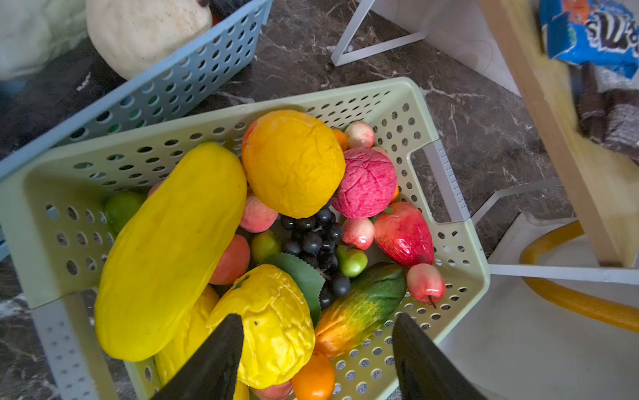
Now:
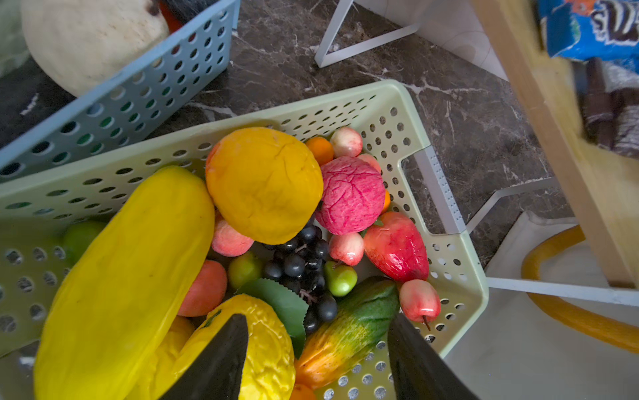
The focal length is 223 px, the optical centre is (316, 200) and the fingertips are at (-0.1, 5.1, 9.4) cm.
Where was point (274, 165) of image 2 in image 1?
[307, 141]
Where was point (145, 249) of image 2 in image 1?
[194, 209]
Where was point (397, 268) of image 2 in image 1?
[405, 252]
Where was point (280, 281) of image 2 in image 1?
[300, 256]
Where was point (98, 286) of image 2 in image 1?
[153, 238]
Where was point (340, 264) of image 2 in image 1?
[352, 248]
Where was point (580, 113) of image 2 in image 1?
[575, 110]
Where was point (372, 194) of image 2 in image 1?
[385, 180]
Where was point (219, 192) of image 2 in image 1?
[255, 165]
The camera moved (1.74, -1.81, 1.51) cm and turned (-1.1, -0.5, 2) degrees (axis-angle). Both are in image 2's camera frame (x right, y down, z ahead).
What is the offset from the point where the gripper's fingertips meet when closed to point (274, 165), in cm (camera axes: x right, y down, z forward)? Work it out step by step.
In image 1: (307, 141)
Lens distortion: small
With the camera's turn undone = (307, 141) rotated by (1.1, 0.5, -2) degrees = (307, 137)
Parallax in x = 307 - 274 = 33 px
Pixels from centre = 307 - 316 = -9 px
Depth = (focal length * move right - pixels from centre * move ahead) / parallax = (223 * 1.74 - (-9) * 1.51) / 33 = (388.02 - (-13.59)) / 33 = 401.61 / 33 = 12.2 cm
Right of the camera = (x - centre x) * depth / focal length = (274 - 316) * 12.2 / 223 = -2.3 cm
Down from the camera = (y - centre y) * depth / focal length = (165 - 200) * 12.2 / 223 = -1.9 cm
From the fingertips = (right, down, depth) - fingertips = (-2.3, -1.9, 12.2) - (-0.1, 5.1, 9.4) = (-2.2, -7.0, 2.8) cm
Is that point where the fingertips would close? no
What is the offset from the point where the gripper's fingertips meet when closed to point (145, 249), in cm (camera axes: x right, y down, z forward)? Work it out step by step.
In image 1: (194, 209)
Lens distortion: small
With the camera's turn undone = (194, 209) rotated by (1.1, 0.5, -2) degrees = (197, 209)
Parallax in x = 197 - 145 = 52 px
Pixels from centre = 197 - 316 = -119 px
Depth = (focal length * move right - pixels from centre * move ahead) / parallax = (223 * 1.74 - (-119) * 1.51) / 52 = (388.02 - (-179.69)) / 52 = 567.71 / 52 = 10.9 cm
Right of the camera = (x - centre x) * depth / focal length = (145 - 316) * 10.9 / 223 = -8.4 cm
Down from the camera = (y - centre y) * depth / focal length = (249 - 200) * 10.9 / 223 = 2.4 cm
From the fingertips = (right, down, depth) - fingertips = (-8.4, 2.4, 10.9) - (-0.1, 5.1, 9.4) = (-8.3, -2.7, 1.5) cm
Is that point where the fingertips would close? no
